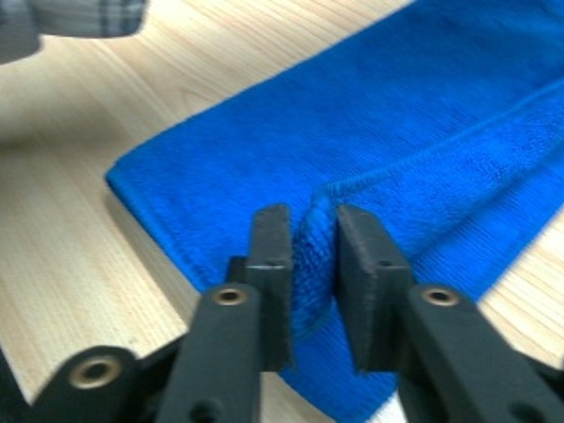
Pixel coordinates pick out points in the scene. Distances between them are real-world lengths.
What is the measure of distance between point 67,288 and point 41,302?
1.0cm

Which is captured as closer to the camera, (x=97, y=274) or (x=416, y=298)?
(x=416, y=298)

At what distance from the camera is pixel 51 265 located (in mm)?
156

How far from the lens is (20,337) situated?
0.457 feet

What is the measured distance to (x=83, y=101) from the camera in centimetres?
21.3

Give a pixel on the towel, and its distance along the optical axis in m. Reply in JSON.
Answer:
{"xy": [397, 133], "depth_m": 0.189}

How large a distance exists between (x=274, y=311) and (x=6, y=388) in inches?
7.14

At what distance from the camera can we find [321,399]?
4.06 inches

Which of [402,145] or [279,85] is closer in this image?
[402,145]

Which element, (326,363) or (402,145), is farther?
(402,145)

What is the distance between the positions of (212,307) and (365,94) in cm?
17.1

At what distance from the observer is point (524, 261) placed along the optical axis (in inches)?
5.94

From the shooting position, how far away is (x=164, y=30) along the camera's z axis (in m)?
0.251

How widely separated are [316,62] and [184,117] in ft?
0.268

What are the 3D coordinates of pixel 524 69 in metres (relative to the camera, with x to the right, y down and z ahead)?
(0.135, -0.079, 0.214)

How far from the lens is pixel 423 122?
7.60 inches

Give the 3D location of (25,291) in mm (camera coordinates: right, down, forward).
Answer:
(-101, 32, 149)

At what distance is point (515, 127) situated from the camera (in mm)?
174
